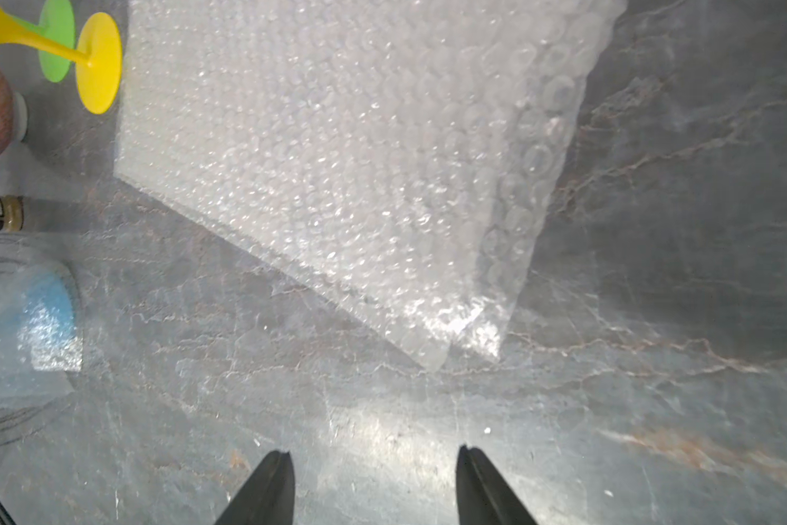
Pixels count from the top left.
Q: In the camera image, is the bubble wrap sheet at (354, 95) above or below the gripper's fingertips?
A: The bubble wrap sheet at (354, 95) appears above the gripper's fingertips in the camera image.
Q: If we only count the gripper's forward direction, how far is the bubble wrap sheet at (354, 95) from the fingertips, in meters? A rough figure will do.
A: Still 0.12 m.
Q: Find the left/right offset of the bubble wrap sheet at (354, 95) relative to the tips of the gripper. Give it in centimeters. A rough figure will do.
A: 1 cm to the left, more or less.
